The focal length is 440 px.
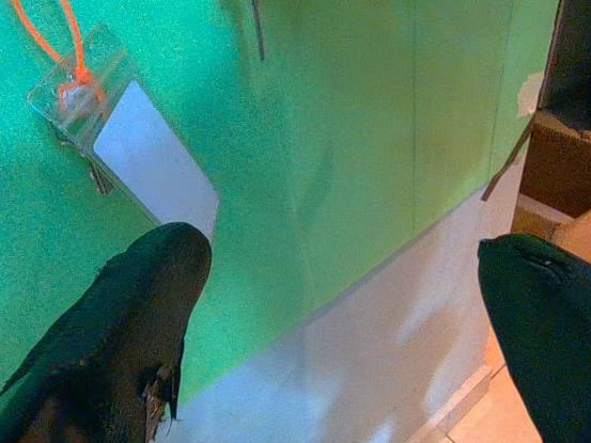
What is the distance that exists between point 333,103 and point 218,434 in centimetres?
28.4

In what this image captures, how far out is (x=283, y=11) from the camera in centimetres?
21.5

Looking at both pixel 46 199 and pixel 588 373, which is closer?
pixel 588 373

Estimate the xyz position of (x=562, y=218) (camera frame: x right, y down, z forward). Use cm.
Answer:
(49.9, -0.6, 80.2)

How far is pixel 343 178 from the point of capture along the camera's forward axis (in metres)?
0.305

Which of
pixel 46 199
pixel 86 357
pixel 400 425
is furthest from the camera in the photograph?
pixel 400 425

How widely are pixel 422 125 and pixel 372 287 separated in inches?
6.17

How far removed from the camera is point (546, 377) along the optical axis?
0.073 m

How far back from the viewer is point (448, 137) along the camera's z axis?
36.6 cm

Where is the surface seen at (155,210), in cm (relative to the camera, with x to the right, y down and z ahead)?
(-5.8, -0.4, 18.2)

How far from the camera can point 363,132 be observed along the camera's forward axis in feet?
0.971

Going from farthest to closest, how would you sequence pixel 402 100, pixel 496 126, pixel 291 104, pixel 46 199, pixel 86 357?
pixel 496 126, pixel 402 100, pixel 291 104, pixel 46 199, pixel 86 357

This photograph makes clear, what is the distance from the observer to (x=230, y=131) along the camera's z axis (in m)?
0.230

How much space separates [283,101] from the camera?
0.242 metres

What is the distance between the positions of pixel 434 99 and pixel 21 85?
269 millimetres

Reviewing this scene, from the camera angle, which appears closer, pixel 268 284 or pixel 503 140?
pixel 268 284

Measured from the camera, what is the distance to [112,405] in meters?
0.061

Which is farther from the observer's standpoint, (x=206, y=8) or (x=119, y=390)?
(x=206, y=8)

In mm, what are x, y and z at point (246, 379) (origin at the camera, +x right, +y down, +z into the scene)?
(-39, 127, 352)

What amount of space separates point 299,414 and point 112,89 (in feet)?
1.222

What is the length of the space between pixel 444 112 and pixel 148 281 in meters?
0.321

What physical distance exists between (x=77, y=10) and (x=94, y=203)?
8.2 cm

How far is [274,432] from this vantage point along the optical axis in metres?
0.427
